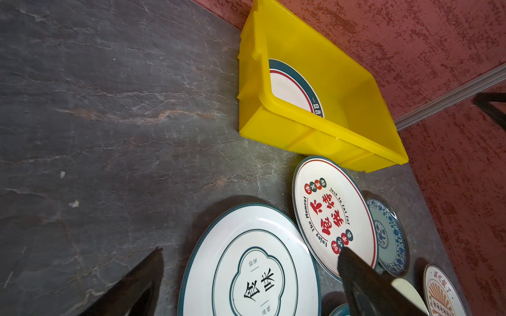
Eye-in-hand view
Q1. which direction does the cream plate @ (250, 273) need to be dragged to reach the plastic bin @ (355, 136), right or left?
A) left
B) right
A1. B)

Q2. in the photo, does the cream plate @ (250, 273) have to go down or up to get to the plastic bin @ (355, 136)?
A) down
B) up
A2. B)

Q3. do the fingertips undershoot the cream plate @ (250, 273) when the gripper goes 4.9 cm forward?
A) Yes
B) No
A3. A)

